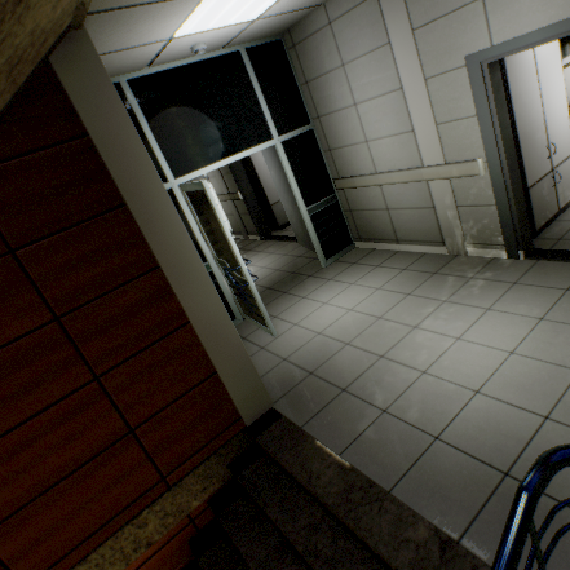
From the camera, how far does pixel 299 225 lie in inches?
288

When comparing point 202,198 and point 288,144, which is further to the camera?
point 288,144

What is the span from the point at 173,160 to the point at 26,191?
8.37ft

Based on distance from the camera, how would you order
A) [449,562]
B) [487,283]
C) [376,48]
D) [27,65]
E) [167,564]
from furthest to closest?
1. [376,48]
2. [487,283]
3. [167,564]
4. [27,65]
5. [449,562]

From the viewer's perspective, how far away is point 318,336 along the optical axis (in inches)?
182

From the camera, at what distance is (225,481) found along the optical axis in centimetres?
369

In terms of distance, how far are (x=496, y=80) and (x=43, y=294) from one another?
420 cm

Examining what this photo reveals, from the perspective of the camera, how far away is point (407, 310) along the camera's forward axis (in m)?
4.35

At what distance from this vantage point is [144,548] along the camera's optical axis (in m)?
3.40

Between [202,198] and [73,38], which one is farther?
[202,198]

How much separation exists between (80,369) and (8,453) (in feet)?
2.06

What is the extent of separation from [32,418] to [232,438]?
148 cm

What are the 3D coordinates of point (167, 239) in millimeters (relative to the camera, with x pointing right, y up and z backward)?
(-859, 348, -3172)

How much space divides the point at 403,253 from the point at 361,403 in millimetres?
2917

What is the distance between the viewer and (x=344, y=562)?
2518 mm

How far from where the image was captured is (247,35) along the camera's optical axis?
16.1 ft

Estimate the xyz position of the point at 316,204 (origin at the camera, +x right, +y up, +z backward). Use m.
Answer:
(0.50, 1.23, -6.20)

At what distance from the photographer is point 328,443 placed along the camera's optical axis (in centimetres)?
315

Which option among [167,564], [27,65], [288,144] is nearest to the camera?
[27,65]

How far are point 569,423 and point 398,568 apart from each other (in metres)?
1.34

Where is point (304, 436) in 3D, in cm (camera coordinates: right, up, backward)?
(17, -118, -334)

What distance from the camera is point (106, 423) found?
3.16 metres

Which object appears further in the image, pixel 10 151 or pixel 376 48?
pixel 376 48
